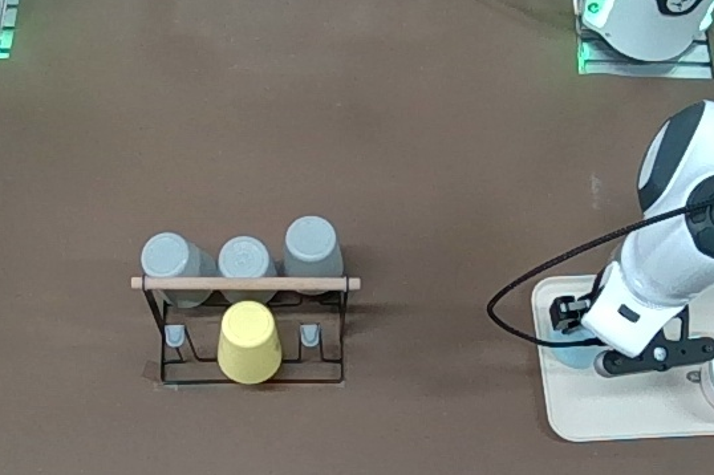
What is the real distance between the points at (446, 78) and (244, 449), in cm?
61.5
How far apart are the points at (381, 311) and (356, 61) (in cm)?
38.6
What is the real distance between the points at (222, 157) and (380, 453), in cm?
47.0
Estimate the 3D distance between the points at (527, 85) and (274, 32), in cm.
37.6
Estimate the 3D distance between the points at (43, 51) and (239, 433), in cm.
64.7
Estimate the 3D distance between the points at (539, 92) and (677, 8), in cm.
20.2
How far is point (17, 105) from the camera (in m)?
1.24
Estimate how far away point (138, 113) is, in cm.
123.8
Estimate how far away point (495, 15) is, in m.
1.29
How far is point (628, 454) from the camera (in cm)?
107.3
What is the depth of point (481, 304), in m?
1.15
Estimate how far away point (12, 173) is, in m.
1.21
